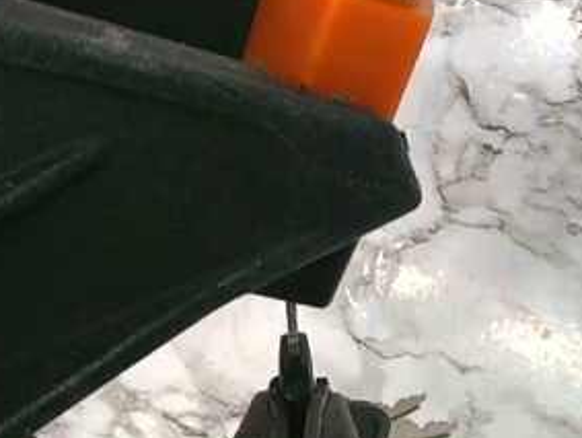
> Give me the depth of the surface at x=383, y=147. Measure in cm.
Roughly 9.3 cm.
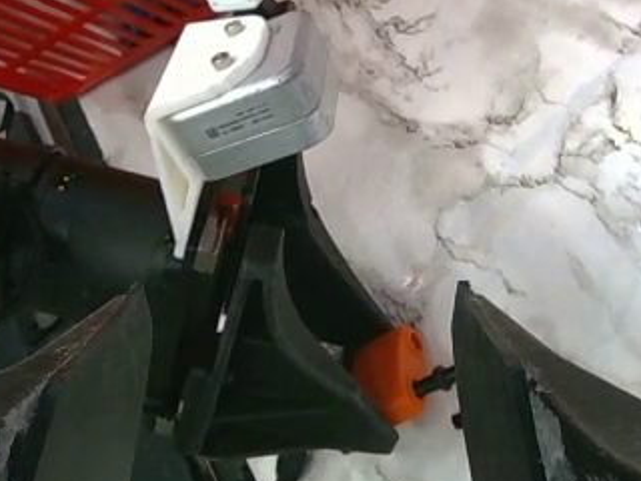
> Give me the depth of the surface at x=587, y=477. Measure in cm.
Roughly 7.2 cm.
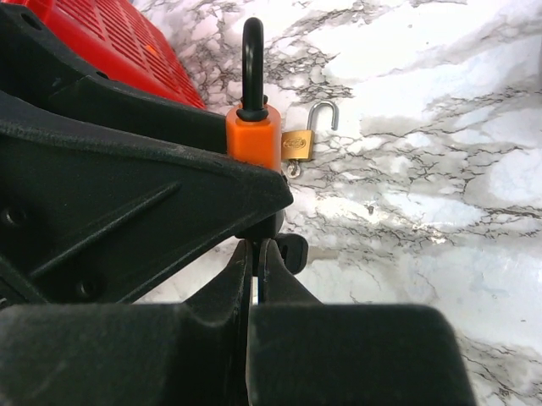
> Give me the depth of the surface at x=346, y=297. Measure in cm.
Roughly 29.3 cm.
